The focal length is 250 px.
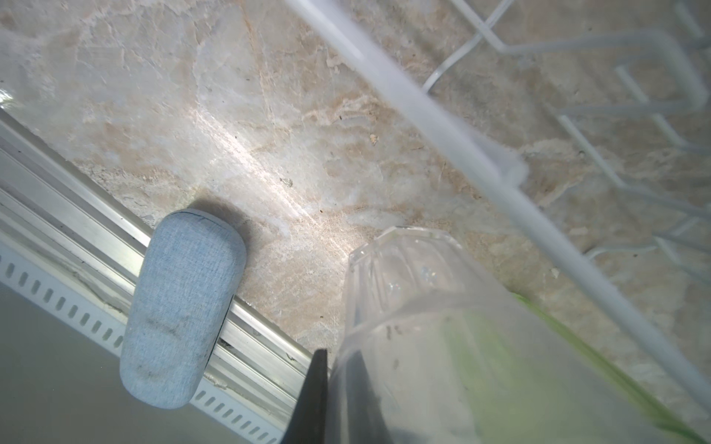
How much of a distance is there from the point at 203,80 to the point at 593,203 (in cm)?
24.7

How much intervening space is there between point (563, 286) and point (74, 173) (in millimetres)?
350

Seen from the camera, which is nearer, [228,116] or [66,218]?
[228,116]

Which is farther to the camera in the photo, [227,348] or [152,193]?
[227,348]

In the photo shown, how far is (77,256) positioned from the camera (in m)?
0.197

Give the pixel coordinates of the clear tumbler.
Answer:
[407,292]

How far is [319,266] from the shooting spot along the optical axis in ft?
0.605

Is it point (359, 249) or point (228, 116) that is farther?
point (359, 249)

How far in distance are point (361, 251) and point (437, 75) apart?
0.357 ft

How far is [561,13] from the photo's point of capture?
123 mm

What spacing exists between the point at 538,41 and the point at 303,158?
138 mm

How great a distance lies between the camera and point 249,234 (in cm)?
18.0

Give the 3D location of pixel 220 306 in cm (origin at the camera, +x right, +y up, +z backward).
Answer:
(-7.7, -5.2, -16.4)

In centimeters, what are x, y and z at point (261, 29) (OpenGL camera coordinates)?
(-4.1, 9.8, -13.5)

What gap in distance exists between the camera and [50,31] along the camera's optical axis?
143 mm

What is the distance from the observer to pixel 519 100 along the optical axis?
0.138 m

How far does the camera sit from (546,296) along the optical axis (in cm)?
17.9

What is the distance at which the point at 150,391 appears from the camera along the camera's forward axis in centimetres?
18.7
